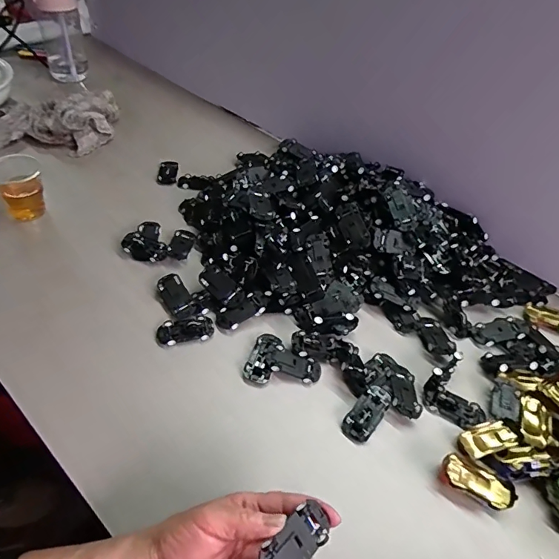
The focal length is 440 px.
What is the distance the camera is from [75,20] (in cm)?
87.8

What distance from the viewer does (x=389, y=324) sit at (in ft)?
1.827

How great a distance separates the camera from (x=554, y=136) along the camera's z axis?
0.940 m

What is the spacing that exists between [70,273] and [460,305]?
505mm

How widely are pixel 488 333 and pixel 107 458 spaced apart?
462mm

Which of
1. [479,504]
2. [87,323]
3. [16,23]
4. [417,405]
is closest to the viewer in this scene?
[479,504]

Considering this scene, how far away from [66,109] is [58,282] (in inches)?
14.17

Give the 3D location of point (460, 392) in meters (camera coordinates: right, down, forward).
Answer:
(0.201, 0.126, 0.499)

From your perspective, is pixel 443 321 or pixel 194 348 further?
pixel 443 321

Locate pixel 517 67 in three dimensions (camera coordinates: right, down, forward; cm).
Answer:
(51.1, -45.5, 94.8)

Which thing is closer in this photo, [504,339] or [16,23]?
[504,339]

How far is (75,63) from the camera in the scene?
0.875m

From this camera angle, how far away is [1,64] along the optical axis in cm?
80.9

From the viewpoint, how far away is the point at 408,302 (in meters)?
0.554

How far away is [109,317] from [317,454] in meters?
0.292

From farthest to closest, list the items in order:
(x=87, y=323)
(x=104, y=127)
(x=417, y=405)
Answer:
(x=104, y=127) > (x=87, y=323) > (x=417, y=405)

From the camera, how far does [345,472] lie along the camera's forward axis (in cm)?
43.6

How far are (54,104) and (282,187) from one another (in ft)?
1.454

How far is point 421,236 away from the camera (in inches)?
22.76

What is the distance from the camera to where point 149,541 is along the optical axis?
0.326 m

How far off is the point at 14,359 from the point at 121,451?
0.174m

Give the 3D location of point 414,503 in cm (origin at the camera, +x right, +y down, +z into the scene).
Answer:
(12.7, 21.0, 42.3)

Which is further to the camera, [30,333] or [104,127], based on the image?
[104,127]
